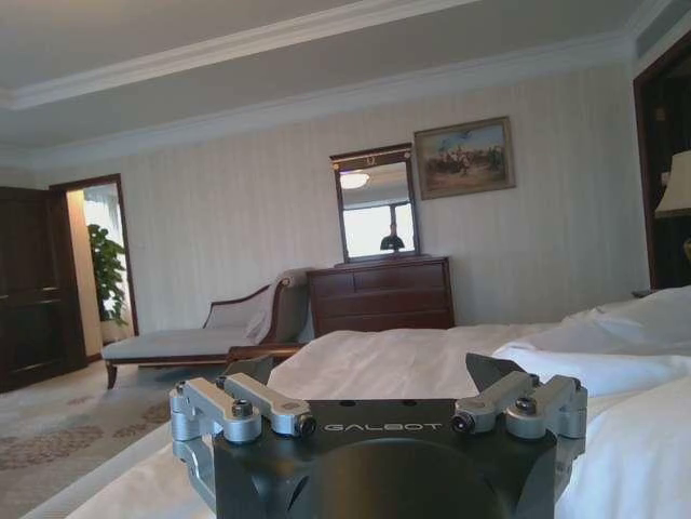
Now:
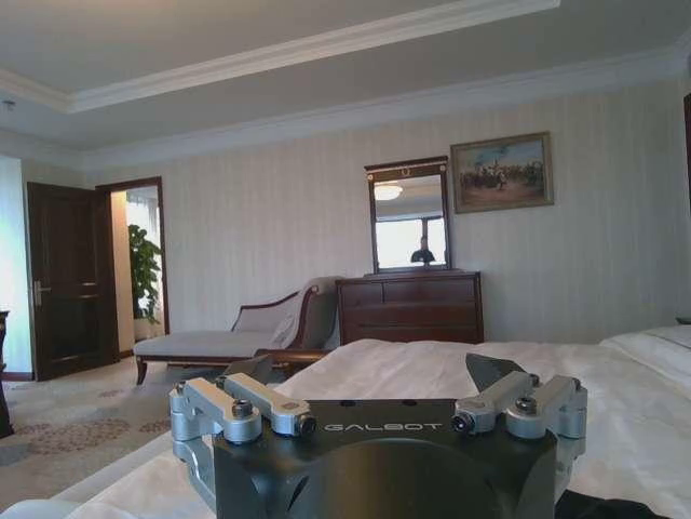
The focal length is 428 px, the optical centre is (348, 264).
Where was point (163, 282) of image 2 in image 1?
[129, 282]
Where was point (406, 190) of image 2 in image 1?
[372, 178]
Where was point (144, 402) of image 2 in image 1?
[116, 408]
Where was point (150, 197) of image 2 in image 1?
[109, 195]
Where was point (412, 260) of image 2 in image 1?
[382, 247]
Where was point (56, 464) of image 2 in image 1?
[25, 478]
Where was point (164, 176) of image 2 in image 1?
[123, 173]
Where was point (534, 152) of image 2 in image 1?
[496, 137]
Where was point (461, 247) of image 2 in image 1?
[429, 232]
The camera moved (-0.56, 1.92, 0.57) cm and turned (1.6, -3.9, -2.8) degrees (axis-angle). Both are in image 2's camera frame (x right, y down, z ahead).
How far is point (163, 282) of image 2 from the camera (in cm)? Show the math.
In image 1: (129, 282)
Lens distortion: small
With the camera's turn undone = (129, 282) rotated by (-1.6, 3.9, 2.8) degrees = (163, 284)
Shift in y = 284 - 282 = 2 px, too small to triangulate
Depth: about 453.2 cm
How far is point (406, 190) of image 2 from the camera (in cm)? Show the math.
In image 1: (372, 178)
Lens distortion: small
With the camera's turn undone = (372, 178) rotated by (-1.6, 3.9, 2.8) degrees = (405, 192)
Shift in y = 192 - 190 = 2 px, too small to triangulate
Depth: about 374.9 cm
